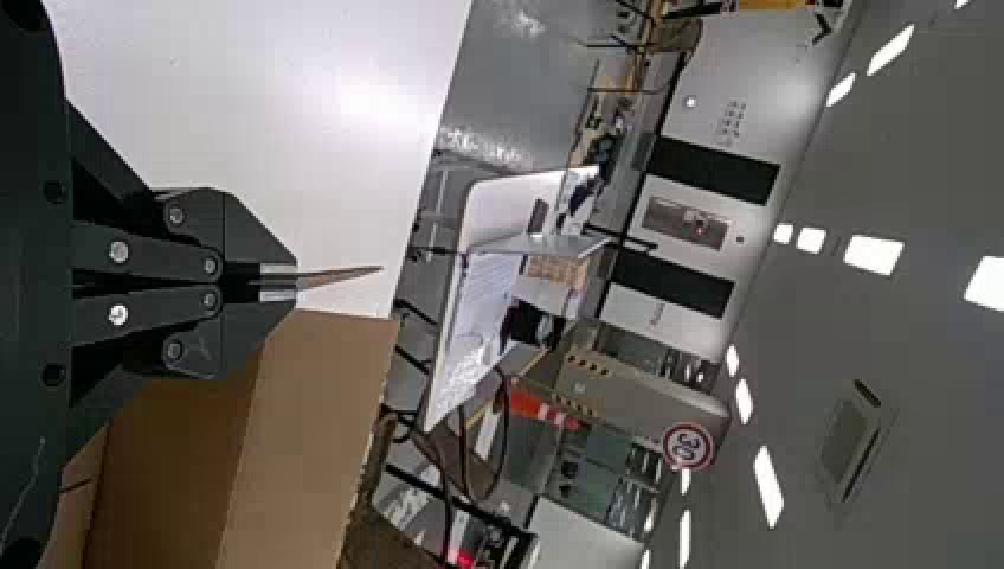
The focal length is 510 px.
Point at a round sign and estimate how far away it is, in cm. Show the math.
Position in the image: (687, 444)
Endpoints: (664, 446), (713, 446)
Size in the image = 713 - 664 = 49 px
Real size ≈ 43.7 cm
Depth = focal length × real size / size in the image = 510 × 43.7 / 49 = 454.8 cm
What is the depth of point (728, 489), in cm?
627.6
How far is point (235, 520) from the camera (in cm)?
27.1
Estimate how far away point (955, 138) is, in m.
3.78
